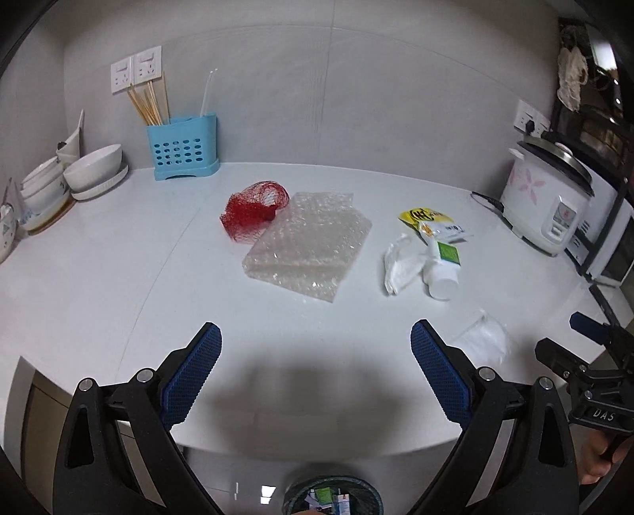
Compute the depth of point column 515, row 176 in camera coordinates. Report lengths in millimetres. Point column 515, row 176 sits about 396 mm away.
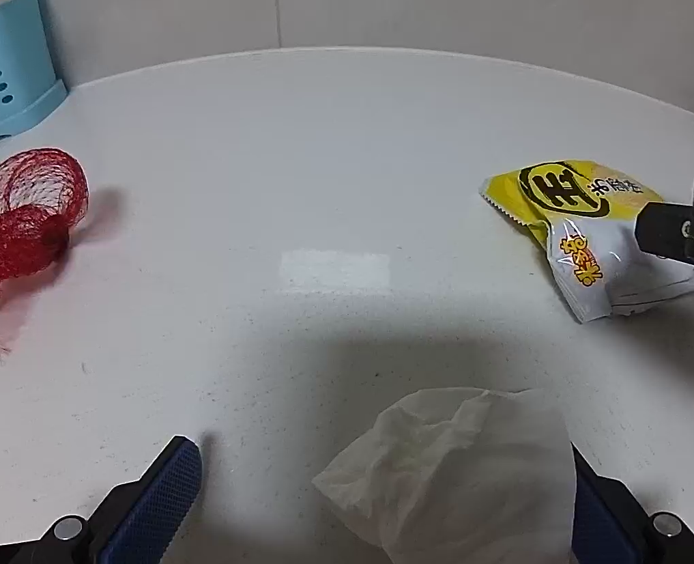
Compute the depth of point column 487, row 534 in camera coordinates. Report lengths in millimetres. Point column 487, row 534 sits about 79 mm away.
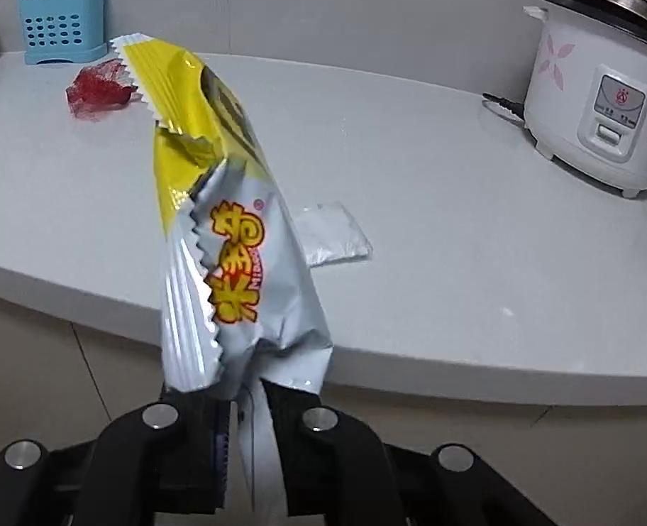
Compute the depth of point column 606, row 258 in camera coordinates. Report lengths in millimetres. Point column 606, row 258 sits about 359 mm away.
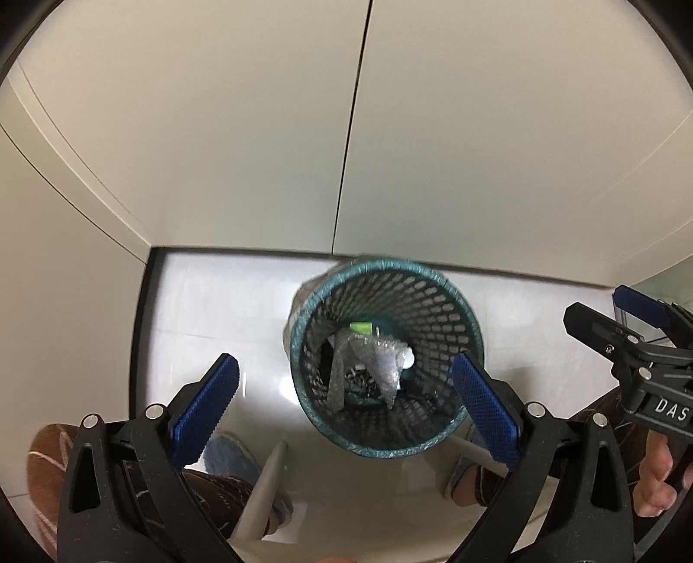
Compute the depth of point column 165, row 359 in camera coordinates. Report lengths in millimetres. Point column 165, row 359 sits about 533 mm away.
